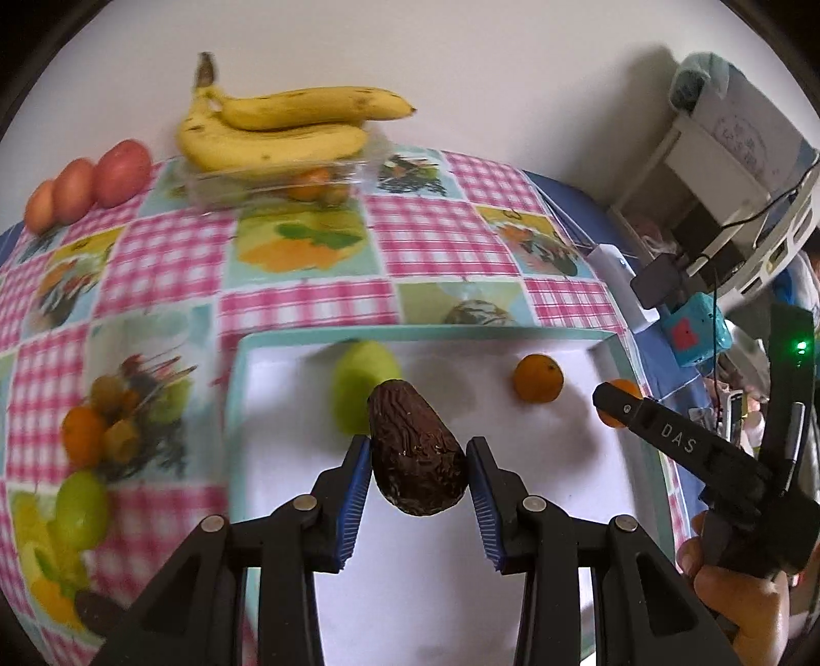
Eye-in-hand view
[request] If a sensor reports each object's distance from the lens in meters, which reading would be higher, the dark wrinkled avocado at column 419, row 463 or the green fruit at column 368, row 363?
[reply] the green fruit
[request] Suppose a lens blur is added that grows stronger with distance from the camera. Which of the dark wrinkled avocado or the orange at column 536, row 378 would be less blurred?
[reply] the dark wrinkled avocado
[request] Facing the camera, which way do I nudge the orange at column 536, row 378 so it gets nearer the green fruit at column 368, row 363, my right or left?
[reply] right
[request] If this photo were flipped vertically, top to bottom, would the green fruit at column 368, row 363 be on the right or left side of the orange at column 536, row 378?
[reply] left
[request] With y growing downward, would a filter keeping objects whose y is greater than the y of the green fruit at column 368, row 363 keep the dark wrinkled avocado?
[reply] yes
